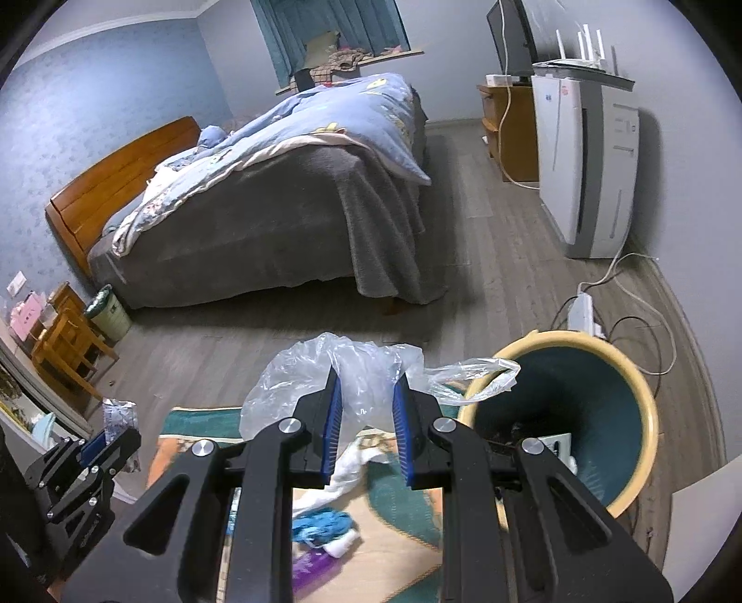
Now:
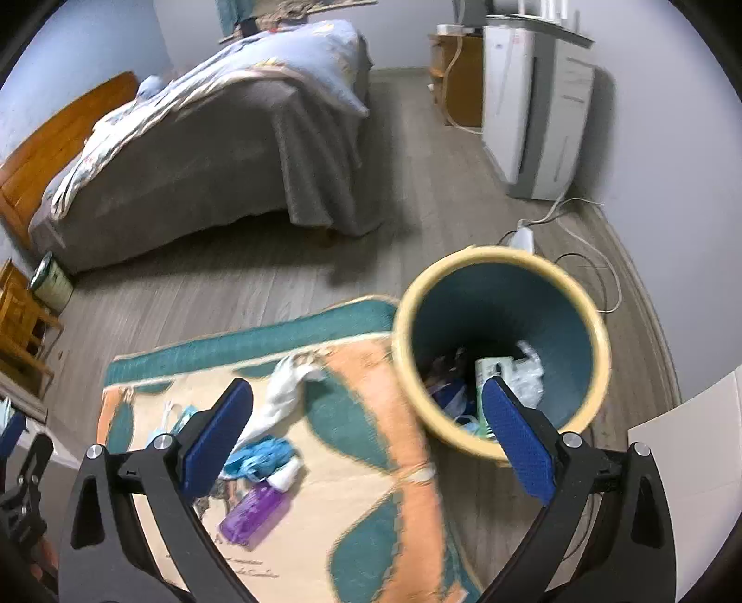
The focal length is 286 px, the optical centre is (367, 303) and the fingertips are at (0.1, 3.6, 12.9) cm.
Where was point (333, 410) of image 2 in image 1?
[394, 489]
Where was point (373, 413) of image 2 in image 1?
[432, 495]
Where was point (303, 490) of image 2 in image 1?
[356, 557]
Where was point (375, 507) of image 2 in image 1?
[422, 577]
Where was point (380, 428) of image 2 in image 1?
[436, 509]
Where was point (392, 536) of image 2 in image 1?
[433, 601]
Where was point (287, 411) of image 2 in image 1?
[349, 487]
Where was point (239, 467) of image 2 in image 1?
[298, 533]
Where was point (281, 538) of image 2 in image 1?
[327, 595]
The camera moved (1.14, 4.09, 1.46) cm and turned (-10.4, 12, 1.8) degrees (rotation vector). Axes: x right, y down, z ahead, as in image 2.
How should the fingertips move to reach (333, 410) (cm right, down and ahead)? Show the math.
Match in image 1: (394, 489)
Lens distortion: too large to triangulate
Depth ≈ 28.3 cm
Right of the camera ≈ -3.5 cm
Down from the camera ≈ 11.1 cm
Offset = (right, down, depth) - fingertips = (-3.5, 11.1, 28.3) - (0.1, 3.6, 12.9) = (-3.6, 7.5, 15.4) cm
Is that point where the fingertips would close? no
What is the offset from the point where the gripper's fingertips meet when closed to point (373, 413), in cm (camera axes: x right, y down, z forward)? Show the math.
Match in image 1: (432, 495)
Lens distortion: too large to triangulate
Depth ≈ 27.4 cm
Right of the camera ≈ 0.7 cm
Down from the camera ≈ 11.1 cm
Offset = (right, down, depth) - fingertips = (0.7, 11.1, 27.4) - (0.1, 3.6, 12.9) = (0.6, 7.5, 14.5) cm
Is that point where the fingertips would close? no
